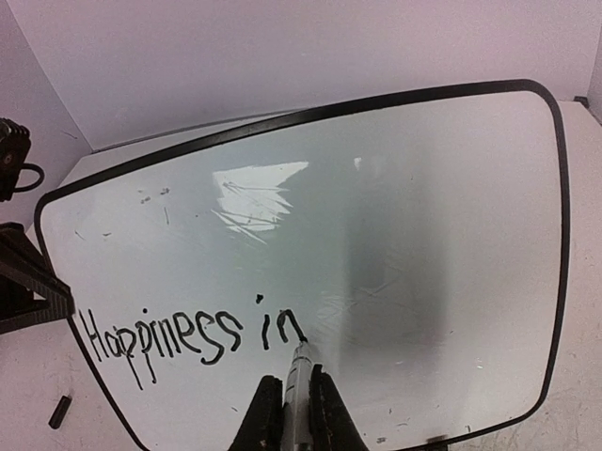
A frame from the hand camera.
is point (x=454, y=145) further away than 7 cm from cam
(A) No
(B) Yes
B
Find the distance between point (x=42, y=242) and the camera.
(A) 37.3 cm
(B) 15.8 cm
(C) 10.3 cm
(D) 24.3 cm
B
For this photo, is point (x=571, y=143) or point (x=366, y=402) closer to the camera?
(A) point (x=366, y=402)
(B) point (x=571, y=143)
A
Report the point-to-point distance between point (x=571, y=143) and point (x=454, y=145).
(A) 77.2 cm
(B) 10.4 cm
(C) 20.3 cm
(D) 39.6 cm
D
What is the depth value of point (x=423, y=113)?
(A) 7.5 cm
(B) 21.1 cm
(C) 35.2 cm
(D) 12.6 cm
D
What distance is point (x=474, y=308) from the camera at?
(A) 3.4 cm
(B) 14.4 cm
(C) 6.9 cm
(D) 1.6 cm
B
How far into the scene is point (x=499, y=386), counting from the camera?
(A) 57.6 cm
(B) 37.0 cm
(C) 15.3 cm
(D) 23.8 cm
C
